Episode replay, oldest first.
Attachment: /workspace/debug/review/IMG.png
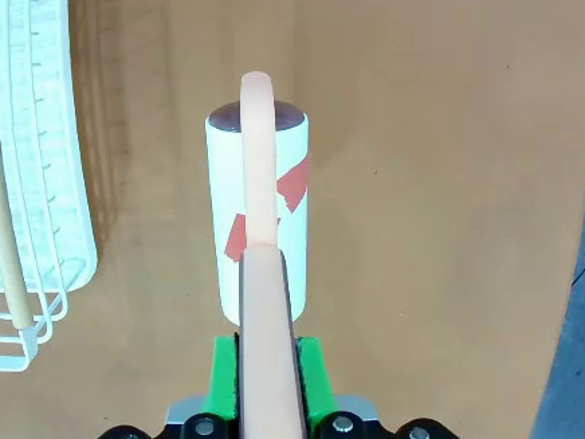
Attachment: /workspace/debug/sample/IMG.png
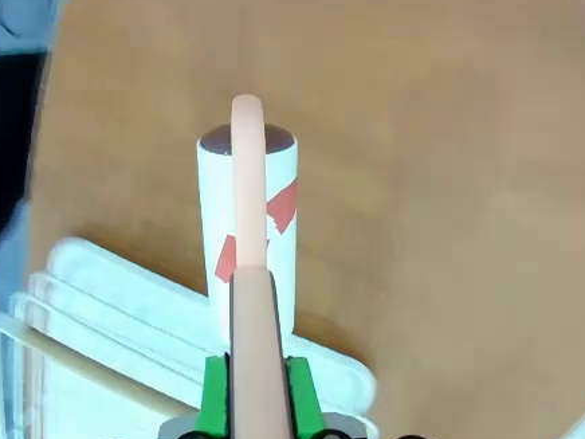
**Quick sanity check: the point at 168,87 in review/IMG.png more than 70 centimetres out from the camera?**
no

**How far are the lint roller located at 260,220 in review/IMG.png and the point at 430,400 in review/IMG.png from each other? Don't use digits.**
thirty-four centimetres

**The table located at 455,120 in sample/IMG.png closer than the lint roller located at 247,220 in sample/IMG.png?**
no

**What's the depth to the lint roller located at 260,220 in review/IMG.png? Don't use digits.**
seventeen centimetres

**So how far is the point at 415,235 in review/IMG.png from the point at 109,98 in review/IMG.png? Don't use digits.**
twenty-six centimetres

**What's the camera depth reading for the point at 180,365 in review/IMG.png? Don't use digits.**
forty-two centimetres

